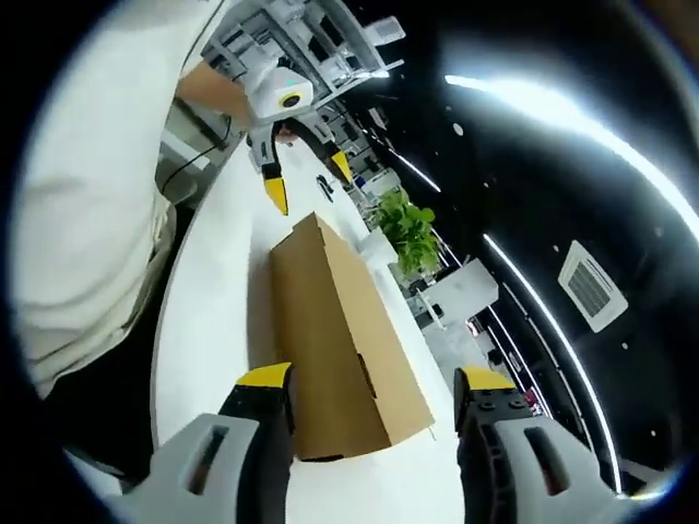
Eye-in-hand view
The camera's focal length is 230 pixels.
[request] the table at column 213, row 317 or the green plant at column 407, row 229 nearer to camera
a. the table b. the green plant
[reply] a.
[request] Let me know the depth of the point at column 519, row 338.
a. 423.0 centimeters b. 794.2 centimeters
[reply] a.
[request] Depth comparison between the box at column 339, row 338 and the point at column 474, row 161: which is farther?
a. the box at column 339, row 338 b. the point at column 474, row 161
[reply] b.
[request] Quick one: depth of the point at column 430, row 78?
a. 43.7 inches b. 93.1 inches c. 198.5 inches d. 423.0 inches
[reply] b.
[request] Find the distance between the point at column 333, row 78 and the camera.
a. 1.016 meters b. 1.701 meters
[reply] b.
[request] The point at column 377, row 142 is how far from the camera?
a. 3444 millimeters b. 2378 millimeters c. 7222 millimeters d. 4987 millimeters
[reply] d.
